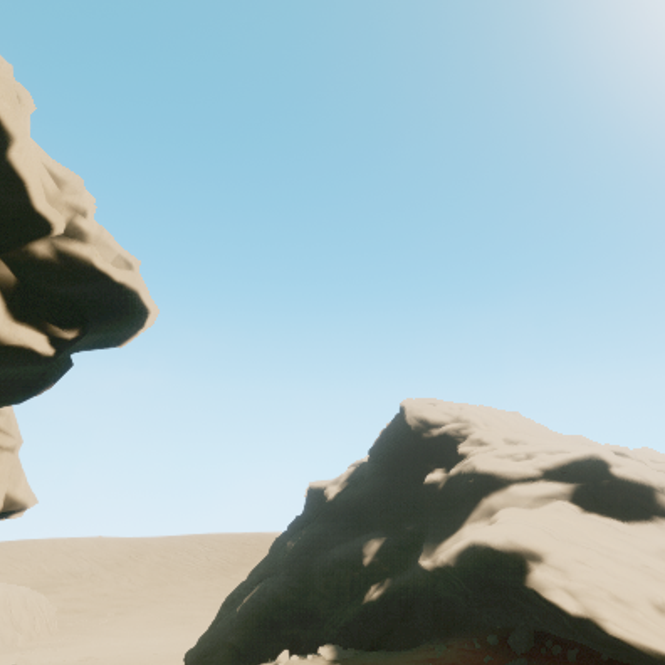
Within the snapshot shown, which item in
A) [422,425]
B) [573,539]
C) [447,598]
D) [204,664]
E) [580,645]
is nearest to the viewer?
[580,645]

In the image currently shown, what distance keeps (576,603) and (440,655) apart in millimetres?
8024

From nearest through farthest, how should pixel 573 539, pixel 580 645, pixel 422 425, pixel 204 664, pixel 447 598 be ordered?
pixel 580 645 < pixel 573 539 < pixel 447 598 < pixel 204 664 < pixel 422 425

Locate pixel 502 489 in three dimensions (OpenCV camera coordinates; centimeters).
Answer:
(1159, 1045, 3459)

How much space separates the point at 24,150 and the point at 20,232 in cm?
147

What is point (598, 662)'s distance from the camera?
22098 mm

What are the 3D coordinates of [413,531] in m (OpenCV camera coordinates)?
(6.05, 13.88, 37.38)

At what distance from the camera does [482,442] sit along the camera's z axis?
42.3m

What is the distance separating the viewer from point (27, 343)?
10162 mm

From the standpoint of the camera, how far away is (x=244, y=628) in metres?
40.7

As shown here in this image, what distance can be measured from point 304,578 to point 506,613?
18696mm

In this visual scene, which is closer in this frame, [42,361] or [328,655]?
[42,361]

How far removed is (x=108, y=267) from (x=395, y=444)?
41186mm

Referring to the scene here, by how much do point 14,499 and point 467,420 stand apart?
3902cm

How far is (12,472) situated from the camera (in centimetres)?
1240

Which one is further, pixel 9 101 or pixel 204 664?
pixel 204 664

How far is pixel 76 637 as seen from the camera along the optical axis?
79836 mm

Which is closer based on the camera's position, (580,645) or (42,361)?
(42,361)

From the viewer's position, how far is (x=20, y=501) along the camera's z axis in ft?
41.3

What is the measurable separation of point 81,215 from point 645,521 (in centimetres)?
3153

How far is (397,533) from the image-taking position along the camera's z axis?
39.2 metres

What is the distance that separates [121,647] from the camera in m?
68.7

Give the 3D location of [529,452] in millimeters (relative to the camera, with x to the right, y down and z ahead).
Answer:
(14856, 8903, 38103)
